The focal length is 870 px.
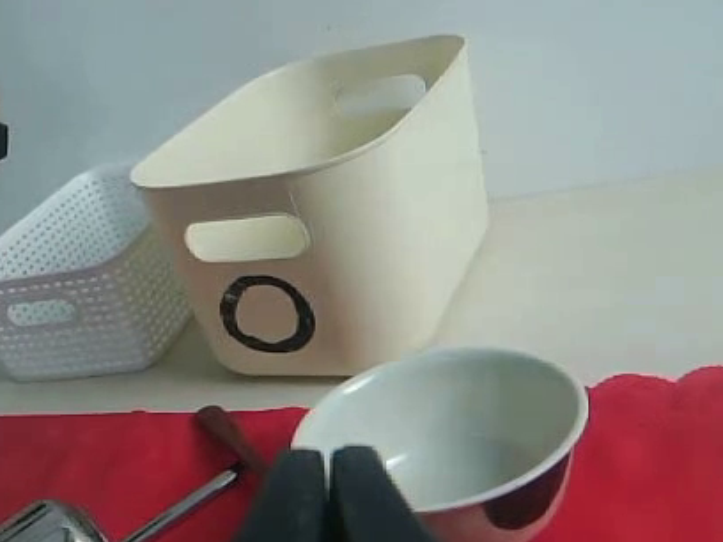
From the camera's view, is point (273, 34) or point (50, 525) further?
point (273, 34)

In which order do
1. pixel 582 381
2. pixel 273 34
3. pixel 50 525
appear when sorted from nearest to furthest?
pixel 50 525, pixel 582 381, pixel 273 34

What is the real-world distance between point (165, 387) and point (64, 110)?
33.1cm

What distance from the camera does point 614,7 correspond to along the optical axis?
25.78 inches

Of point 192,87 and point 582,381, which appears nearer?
point 582,381

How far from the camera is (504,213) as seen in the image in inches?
28.27

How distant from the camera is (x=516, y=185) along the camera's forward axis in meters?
0.736

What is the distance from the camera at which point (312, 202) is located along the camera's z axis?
18.66 inches

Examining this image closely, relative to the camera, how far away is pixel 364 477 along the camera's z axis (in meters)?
0.105

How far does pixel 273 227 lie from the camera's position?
2.132ft

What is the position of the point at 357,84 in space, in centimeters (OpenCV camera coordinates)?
(-0.4, -15.0, 70.0)

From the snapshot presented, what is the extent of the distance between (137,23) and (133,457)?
1.303ft

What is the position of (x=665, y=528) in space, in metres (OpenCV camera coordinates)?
(0.127, 0.108, 0.376)

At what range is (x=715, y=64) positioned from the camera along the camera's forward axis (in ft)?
2.168

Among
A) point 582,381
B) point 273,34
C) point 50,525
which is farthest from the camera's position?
point 273,34

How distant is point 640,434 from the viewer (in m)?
0.429

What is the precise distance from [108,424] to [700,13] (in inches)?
19.81

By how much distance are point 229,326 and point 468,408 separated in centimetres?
19.3

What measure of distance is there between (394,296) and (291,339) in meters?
0.071

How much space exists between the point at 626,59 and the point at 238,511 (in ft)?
1.456

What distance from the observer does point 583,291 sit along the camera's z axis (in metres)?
0.579

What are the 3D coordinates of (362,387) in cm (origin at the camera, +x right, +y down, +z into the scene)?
(0.0, 5.7, 42.5)

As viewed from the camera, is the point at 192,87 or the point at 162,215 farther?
the point at 192,87
